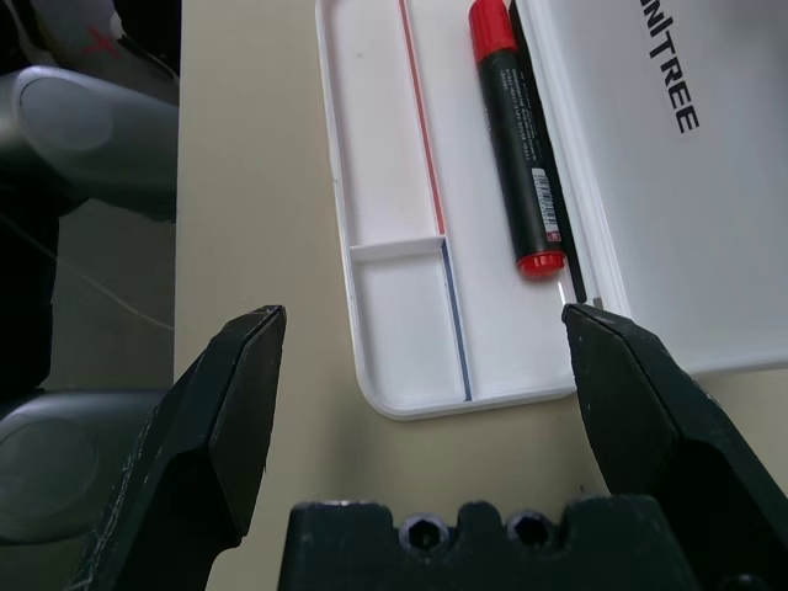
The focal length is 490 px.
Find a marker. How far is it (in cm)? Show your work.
Location: (534, 230)
Endpoints: (493, 142), (536, 133)
Size in the image = sqrt((536 - 493)**2 + (142 - 133)**2) = 44 px
Physical size ~ 1.7 cm
Depth = focal length * physical size / size in the image = 490 * 1.7 / 44 = 18.9 cm
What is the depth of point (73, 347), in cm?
93.1
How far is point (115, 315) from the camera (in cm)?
95.4
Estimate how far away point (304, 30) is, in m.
0.22
